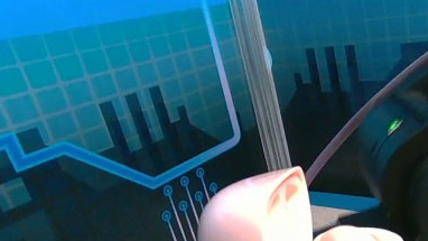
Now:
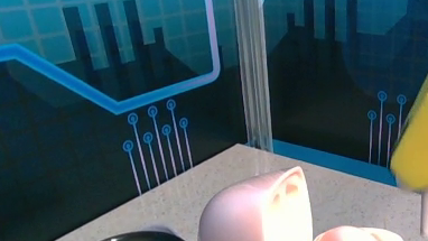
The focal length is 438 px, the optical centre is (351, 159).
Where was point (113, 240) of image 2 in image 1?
out of view
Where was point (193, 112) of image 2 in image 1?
[220, 176]
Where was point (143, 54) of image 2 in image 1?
[171, 131]
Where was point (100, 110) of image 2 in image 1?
[138, 187]
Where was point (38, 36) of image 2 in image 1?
[81, 131]
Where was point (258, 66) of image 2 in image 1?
[274, 125]
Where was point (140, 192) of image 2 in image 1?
out of view
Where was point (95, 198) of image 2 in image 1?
out of view
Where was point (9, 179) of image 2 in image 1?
out of view
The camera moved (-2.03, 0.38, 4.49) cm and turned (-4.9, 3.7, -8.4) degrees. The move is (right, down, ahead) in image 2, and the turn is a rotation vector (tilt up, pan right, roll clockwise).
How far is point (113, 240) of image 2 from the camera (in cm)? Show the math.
Same point in image 1: out of view, so can't triangulate
Estimated depth: about 55.1 cm
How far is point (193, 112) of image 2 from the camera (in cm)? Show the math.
Same point in image 1: (220, 176)
Lens distortion: small
Corrected for the turn = (220, 176) rotated by (4.9, -3.7, 8.4) degrees = (190, 117)
Parallax in y = 117 - 112 = 5 px, too small to triangulate
Estimated depth: about 77.1 cm
